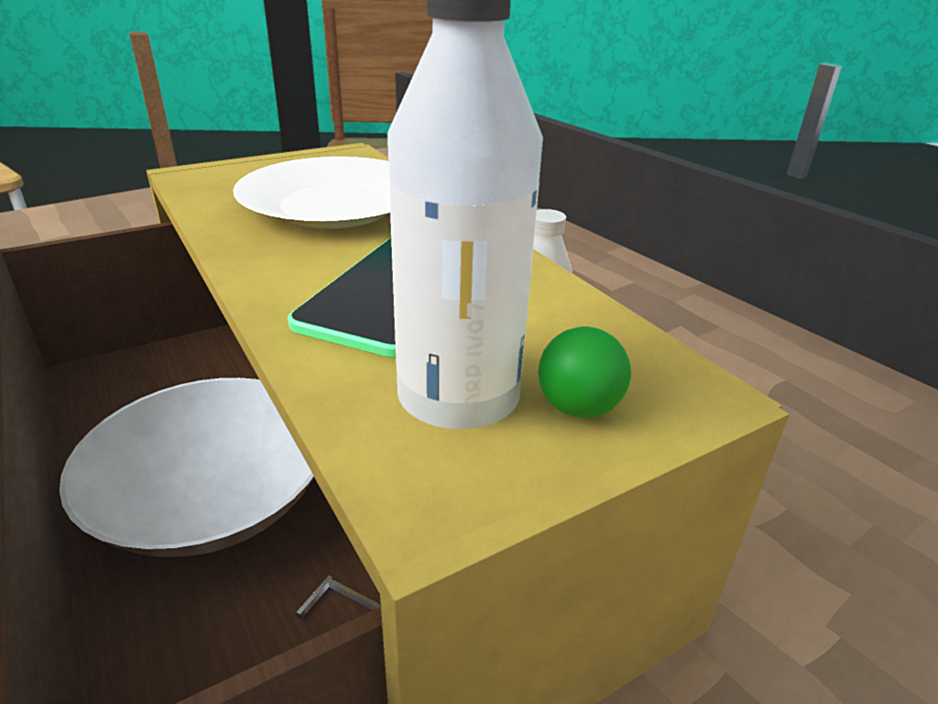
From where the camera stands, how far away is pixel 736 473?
0.319m

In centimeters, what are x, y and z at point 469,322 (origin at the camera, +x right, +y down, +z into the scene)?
(0.0, -1.2, 27.1)

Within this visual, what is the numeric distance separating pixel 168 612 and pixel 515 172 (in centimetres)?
33.7

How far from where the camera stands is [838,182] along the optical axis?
3.272 meters

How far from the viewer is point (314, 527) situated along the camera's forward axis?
0.454 metres

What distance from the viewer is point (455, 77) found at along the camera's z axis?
0.756 ft

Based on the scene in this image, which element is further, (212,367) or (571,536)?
(212,367)

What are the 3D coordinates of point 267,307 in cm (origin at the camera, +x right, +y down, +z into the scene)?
(-12.1, -2.7, 39.2)

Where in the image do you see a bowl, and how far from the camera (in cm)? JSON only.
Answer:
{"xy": [185, 470], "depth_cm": 49.1}

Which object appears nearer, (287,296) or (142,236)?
(287,296)

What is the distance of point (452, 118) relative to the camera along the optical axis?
232 millimetres

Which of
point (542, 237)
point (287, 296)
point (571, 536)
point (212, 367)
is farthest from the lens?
point (212, 367)

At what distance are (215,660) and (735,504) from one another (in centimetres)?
29.9

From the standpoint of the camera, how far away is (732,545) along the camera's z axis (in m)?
0.364

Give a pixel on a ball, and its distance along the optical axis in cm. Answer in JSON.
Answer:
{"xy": [584, 372], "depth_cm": 28.5}

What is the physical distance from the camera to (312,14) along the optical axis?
11.343 feet

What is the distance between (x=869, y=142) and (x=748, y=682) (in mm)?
4458

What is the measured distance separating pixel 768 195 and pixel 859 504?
0.361m

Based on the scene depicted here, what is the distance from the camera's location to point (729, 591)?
439 mm
